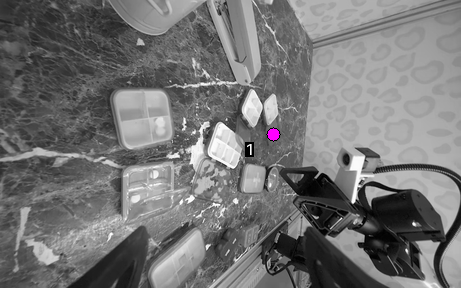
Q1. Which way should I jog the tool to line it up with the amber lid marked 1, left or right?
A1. That's right.

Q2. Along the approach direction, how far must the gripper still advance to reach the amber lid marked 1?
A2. Around 38.4 cm to go.

